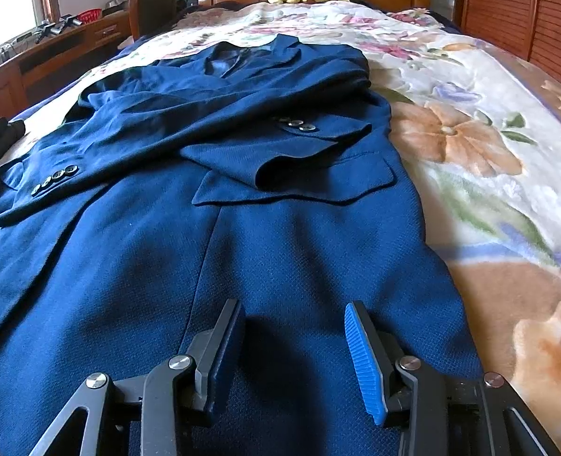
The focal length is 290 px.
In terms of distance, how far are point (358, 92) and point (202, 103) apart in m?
0.159

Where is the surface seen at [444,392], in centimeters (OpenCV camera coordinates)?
(4.2, 4.2, 5.7)

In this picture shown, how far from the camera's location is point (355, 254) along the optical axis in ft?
0.434

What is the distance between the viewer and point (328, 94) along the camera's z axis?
0.257 m

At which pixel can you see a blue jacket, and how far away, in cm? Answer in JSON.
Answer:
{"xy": [250, 244], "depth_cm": 14.2}

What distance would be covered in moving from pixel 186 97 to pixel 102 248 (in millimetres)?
197

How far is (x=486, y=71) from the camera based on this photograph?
1.197ft

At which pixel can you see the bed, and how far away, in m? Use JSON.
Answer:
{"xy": [532, 197], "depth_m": 0.171}

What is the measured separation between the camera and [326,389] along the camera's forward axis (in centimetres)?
9.2

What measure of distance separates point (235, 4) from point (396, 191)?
66.98 inches

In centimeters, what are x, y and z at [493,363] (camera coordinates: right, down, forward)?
(8.9, 5.7, 8.8)

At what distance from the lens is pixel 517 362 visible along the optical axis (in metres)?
0.084

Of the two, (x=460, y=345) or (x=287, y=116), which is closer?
(x=460, y=345)

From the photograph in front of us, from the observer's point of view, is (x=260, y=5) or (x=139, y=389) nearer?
(x=139, y=389)

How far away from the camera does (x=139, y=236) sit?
14.3 cm

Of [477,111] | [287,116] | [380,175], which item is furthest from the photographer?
[477,111]

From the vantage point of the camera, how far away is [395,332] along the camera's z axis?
0.102 metres

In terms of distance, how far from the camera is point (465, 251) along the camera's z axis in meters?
0.133

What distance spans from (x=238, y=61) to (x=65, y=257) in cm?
40.4
